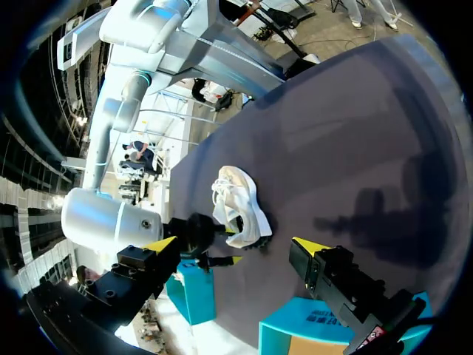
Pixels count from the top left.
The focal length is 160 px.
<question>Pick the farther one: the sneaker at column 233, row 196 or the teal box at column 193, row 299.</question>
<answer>That's the teal box.</answer>
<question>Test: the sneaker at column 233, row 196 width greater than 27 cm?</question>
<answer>no</answer>
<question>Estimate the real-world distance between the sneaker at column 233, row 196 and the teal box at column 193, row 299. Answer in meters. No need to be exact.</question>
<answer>About 0.51 m.</answer>
